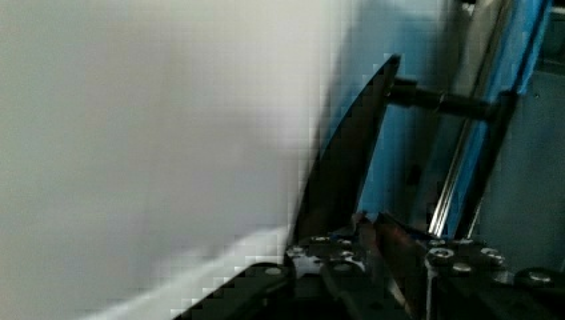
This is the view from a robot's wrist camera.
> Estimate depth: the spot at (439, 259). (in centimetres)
11.9 centimetres
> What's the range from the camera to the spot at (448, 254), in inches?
4.9 inches
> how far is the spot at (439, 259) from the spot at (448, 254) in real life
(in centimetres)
0.7 centimetres
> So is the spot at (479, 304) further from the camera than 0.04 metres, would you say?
Yep
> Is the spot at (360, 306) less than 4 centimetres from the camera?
Nope
